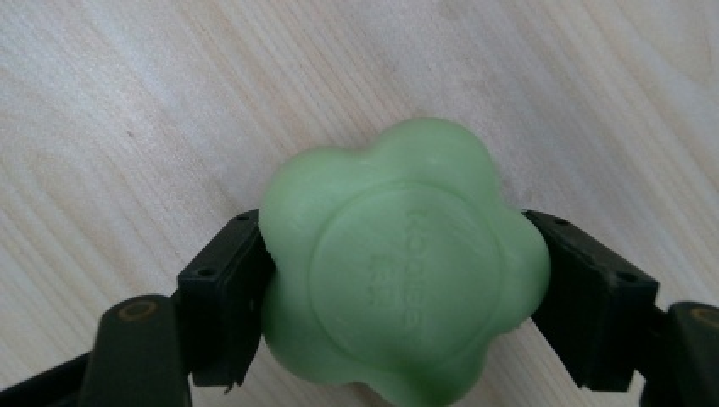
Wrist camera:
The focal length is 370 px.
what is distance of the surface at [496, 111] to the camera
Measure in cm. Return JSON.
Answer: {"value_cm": 10.5}
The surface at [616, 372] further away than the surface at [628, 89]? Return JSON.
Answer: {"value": false}
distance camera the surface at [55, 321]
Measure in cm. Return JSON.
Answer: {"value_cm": 10.5}
